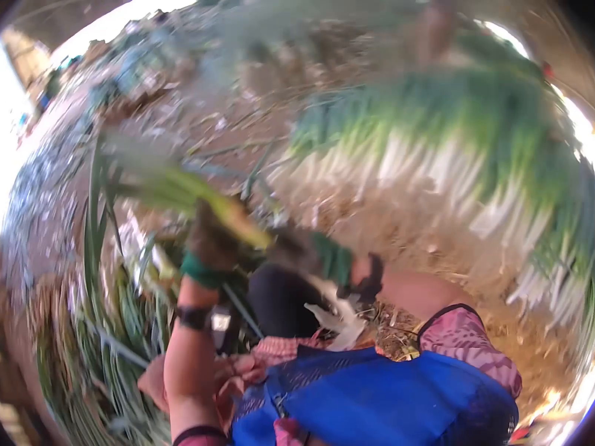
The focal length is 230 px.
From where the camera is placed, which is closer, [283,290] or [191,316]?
[191,316]

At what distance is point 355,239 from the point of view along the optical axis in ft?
2.720

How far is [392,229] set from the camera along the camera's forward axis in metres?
0.696

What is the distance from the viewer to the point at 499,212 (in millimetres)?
488

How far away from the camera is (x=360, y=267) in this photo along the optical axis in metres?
0.343

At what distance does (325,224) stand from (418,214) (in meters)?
0.370

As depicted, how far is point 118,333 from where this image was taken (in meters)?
0.526

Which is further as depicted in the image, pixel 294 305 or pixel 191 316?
pixel 294 305

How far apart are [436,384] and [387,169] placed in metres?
0.681

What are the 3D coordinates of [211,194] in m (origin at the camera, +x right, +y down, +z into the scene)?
(-0.132, -0.044, 0.334)

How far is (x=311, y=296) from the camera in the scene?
1.591 feet

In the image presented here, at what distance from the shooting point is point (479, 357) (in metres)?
0.140

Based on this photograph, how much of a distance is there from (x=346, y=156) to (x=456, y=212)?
0.471m

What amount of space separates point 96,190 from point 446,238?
0.862 metres

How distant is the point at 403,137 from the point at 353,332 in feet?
2.272

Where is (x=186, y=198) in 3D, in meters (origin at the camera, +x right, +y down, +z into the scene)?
(-0.170, -0.038, 0.320)

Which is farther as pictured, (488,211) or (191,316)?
(488,211)

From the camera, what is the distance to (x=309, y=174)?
0.962 meters

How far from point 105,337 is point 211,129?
1310mm

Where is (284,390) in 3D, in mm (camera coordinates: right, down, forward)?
(-15, 217, 239)

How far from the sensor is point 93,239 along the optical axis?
0.271 meters
